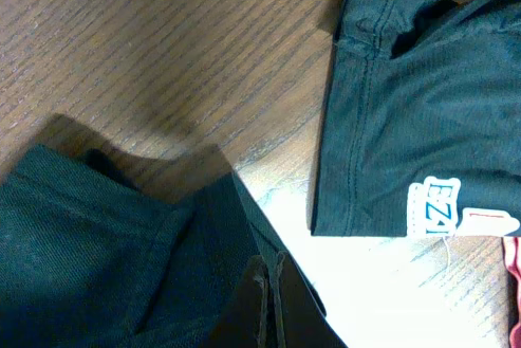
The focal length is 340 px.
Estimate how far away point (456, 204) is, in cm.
17.2
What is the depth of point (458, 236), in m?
0.181
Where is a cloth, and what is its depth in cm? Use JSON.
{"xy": [465, 140], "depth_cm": 17.0}
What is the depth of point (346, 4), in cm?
14.8
